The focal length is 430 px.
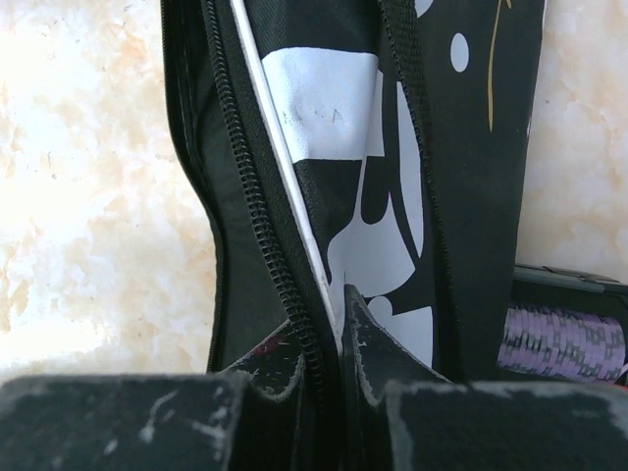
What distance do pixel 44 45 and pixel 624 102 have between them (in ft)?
1.358

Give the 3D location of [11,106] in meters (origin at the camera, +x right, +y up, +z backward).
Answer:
(-0.234, 0.100, -0.345)

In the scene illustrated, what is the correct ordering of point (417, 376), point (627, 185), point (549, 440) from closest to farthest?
1. point (549, 440)
2. point (417, 376)
3. point (627, 185)

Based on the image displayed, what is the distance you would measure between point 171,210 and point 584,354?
28.6 cm

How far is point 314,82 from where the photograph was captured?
0.115 metres

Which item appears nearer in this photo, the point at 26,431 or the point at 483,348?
the point at 26,431

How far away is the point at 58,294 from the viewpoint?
35.3 centimetres

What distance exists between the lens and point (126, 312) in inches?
13.48

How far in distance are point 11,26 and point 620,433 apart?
1.428 ft

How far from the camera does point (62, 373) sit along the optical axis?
1.187 feet

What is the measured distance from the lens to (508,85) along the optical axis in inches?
9.03

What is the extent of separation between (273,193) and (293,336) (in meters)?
0.034

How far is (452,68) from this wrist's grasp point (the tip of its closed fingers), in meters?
0.120

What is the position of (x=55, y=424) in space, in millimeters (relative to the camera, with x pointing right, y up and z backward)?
(-19, -14, -33)

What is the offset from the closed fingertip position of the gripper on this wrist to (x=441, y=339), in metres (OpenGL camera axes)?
(0.049, -0.024, -0.035)

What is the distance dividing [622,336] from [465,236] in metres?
0.107

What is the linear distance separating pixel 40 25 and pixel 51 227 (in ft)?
0.501

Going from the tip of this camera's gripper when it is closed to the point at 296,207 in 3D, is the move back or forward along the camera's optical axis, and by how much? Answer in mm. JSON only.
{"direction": "back", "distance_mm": 43}

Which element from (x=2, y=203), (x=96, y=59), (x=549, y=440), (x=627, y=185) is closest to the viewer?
(x=549, y=440)

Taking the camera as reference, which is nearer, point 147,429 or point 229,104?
point 147,429

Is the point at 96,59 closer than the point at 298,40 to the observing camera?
No

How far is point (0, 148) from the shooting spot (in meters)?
0.351

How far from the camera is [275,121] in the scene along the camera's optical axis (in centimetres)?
10.7

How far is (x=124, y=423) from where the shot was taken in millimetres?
33

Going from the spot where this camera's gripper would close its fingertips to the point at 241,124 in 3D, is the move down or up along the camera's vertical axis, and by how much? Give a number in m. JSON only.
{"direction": "up", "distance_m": 0.049}

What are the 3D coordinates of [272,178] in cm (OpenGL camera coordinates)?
(-1.0, 1.4, -10.6)

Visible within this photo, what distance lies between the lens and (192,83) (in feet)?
0.995
